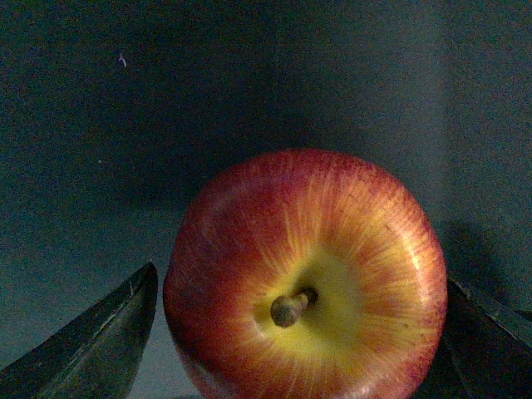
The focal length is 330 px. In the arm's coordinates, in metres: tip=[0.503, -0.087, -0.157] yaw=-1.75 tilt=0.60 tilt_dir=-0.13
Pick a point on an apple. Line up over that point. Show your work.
Apple: at (250, 241)
Going straight down, the gripper lands at: (292, 277)
Error right in the image ≈ -0.011 m
Error up in the image ≈ 0.011 m
Image right, in the arm's axes = (cos(yaw), sin(yaw)) = (cos(-1.75), sin(-1.75)) = (-0.178, -0.984)
Image up, in the arm's axes = (-sin(yaw), cos(yaw)) = (0.984, -0.178)
Move = error right * image right + error up * image up = -0.011 * (-0.178, -0.984) + 0.011 * (0.984, -0.178) = (0.013, 0.009) m
New position = tip + move = (0.503, -0.087) + (0.013, 0.009) = (0.516, -0.078) m
Distance to move = sqrt(0.013^2 + 0.009^2) = 0.016 m
Lined up before moving (within 0.02 m)? 0.016 < 0.02, so yes
